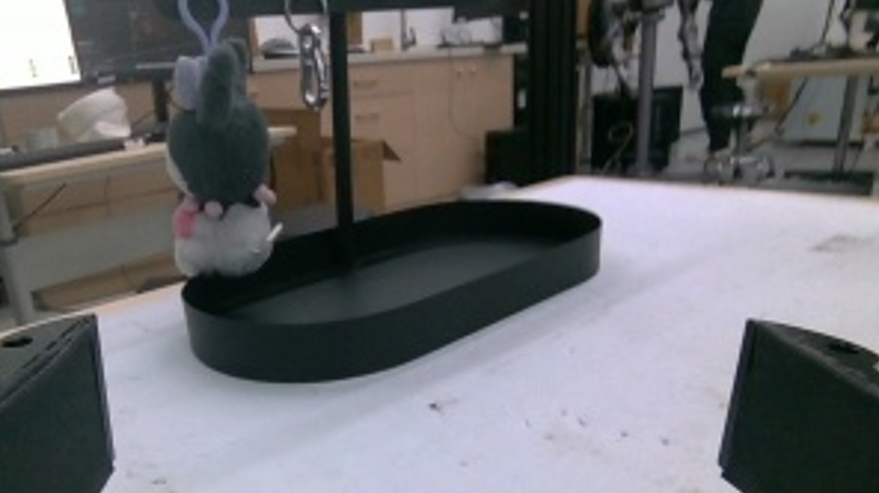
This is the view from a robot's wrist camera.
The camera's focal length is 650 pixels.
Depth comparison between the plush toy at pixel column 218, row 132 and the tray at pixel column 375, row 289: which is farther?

The tray

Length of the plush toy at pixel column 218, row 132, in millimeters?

120 millimeters

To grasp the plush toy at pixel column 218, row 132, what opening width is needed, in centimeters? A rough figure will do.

5 centimeters

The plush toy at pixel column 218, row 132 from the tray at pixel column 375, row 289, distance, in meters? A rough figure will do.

0.14 meters

